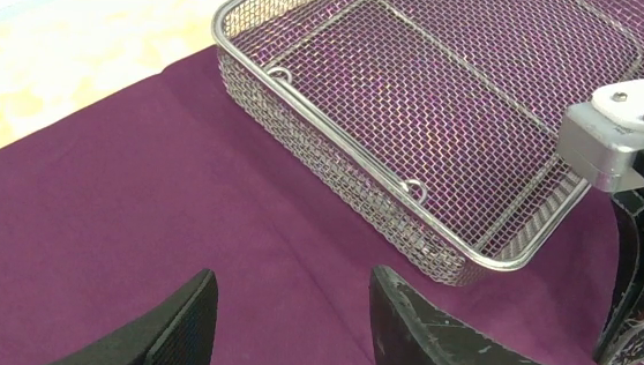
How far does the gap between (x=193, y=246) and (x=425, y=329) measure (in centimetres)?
25.3

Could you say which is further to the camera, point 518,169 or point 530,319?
point 518,169

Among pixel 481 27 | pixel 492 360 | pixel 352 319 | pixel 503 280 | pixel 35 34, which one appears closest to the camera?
pixel 492 360

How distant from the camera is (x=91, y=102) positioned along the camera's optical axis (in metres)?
0.366

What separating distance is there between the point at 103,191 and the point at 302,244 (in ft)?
0.464

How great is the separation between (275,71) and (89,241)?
7.41 inches

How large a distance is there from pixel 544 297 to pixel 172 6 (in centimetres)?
36.6

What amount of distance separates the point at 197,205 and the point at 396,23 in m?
0.237

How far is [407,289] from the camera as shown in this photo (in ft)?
0.398

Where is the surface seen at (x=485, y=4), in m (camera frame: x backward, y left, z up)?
(-0.470, -0.147, 0.161)

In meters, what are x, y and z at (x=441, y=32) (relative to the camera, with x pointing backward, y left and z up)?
(-0.446, -0.103, 0.129)

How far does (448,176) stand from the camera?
0.376 metres

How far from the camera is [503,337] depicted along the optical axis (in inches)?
12.83

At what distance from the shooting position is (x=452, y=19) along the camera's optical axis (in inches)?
17.90

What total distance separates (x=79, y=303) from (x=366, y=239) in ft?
0.625

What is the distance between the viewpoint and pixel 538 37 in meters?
0.458

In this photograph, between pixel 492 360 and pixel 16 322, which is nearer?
pixel 492 360

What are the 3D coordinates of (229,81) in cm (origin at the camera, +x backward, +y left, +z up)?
(-35.8, 6.7, 7.2)

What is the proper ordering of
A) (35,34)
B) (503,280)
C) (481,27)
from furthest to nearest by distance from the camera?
(481,27), (35,34), (503,280)

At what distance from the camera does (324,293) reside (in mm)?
322

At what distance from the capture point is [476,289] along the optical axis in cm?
33.9

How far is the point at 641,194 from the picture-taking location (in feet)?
0.836

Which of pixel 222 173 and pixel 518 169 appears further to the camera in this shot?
pixel 518 169
